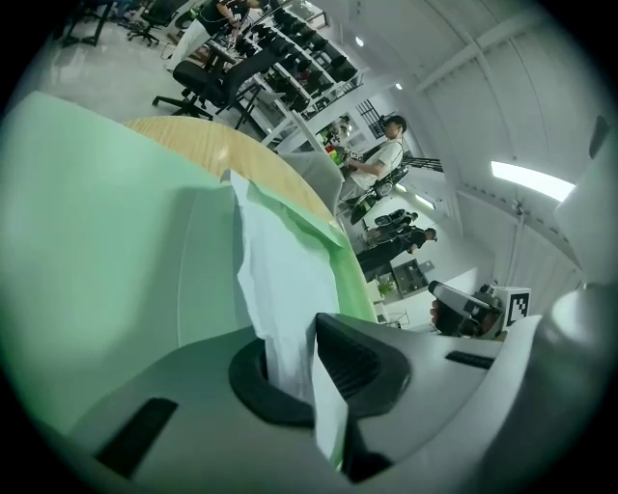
> Please identify which of pixel [296, 108] and pixel [426, 224] is nearest the camera. Reply in plain English.
Pixel [296, 108] is closest.
> does the camera sit more than 4 metres from pixel [427, 279]
Nope.
> How far is pixel [288, 130] from me, looking through this camera (m)? Reply in plain English.
2.15 metres or so.
> Which is further off, pixel [238, 163] or pixel [446, 248]? Reply in plain English.
It would be pixel [446, 248].
> Depth to pixel [411, 315], please. Report lengths in m. Reply in plain English.
I'd estimate 2.49 metres.
> If I drew a straight line from pixel [411, 315] to pixel [427, 279], how long would it be (m)? Reply in plain English.
Approximately 0.87 metres.
